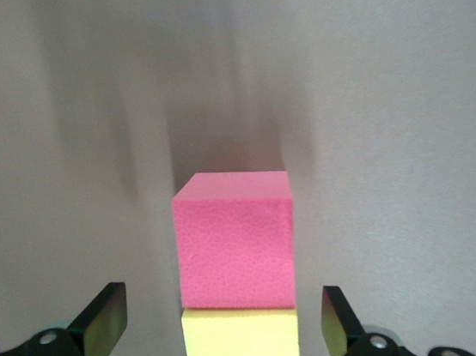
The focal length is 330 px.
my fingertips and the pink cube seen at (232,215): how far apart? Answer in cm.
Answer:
4.4 cm
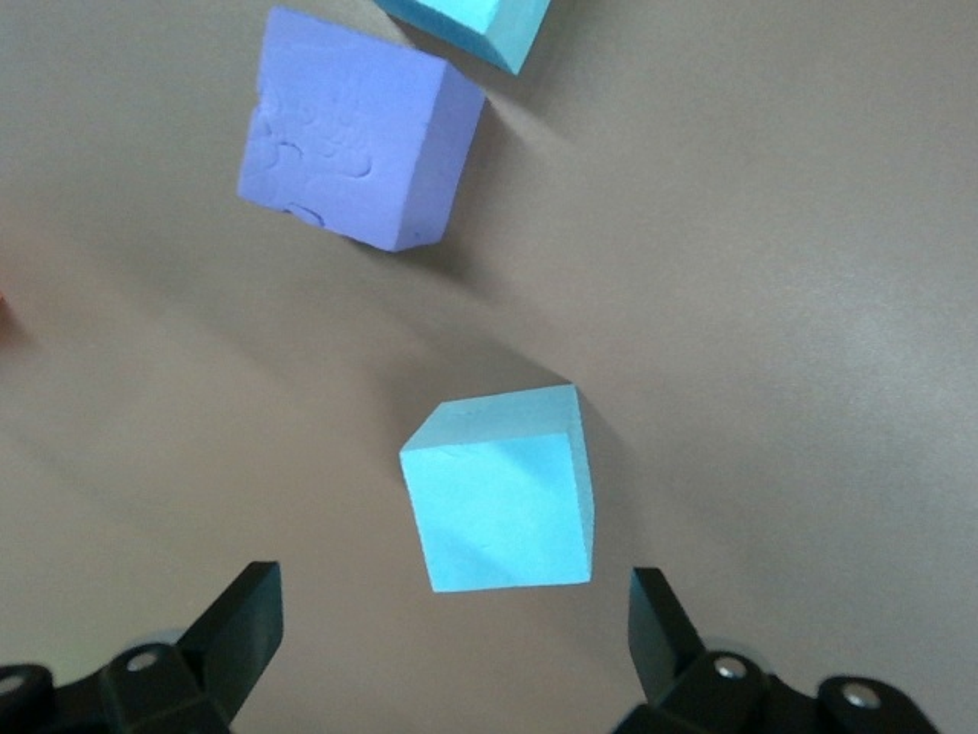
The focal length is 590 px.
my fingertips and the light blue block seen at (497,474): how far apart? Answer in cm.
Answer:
5.2 cm
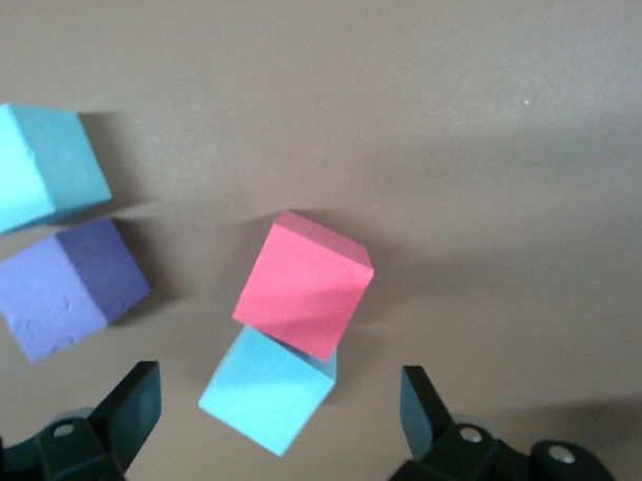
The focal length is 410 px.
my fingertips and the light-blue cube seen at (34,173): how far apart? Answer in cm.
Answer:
17.6 cm
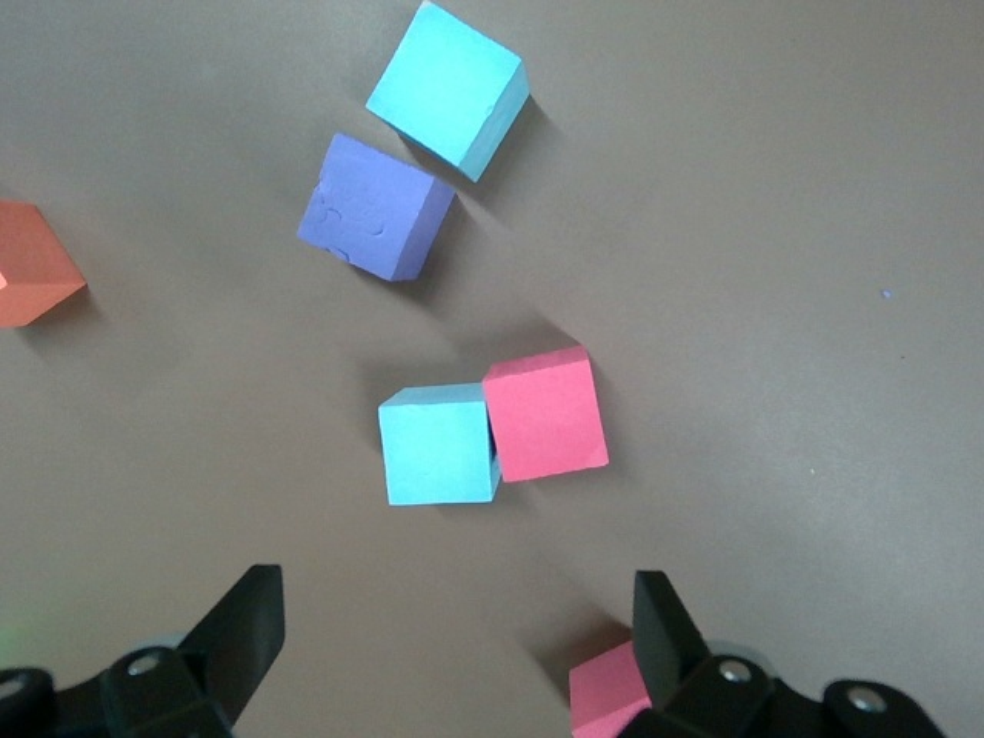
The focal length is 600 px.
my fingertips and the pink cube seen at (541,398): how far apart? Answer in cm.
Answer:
16.9 cm
